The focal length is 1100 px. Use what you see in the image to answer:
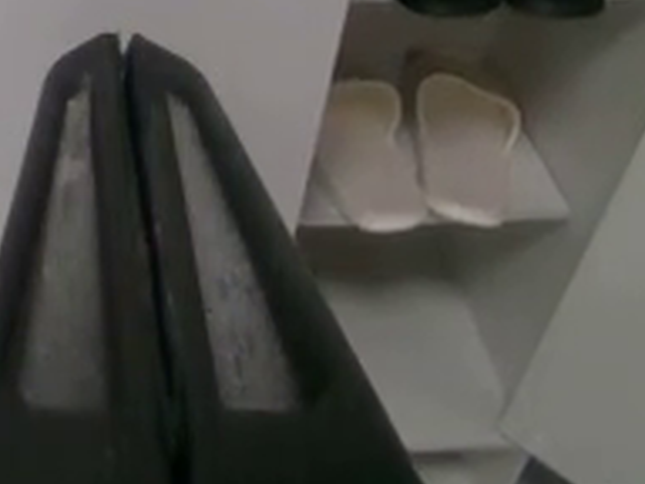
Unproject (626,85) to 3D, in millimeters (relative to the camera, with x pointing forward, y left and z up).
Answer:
(739, -180, 98)

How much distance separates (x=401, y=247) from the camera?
1011 millimetres

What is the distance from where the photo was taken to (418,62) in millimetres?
881

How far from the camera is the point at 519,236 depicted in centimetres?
88.3

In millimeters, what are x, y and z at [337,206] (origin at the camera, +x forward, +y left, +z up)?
(765, -7, 24)

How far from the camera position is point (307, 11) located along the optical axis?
0.56 meters

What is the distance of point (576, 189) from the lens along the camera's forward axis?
0.80m

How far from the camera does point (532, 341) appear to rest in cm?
86.7

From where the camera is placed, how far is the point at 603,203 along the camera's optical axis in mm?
767

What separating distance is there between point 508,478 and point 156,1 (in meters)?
0.55

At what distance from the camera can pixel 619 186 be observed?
72.5 centimetres

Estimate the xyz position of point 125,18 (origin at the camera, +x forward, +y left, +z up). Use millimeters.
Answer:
(523, 94, 107)

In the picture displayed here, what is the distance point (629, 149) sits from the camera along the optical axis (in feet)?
2.41
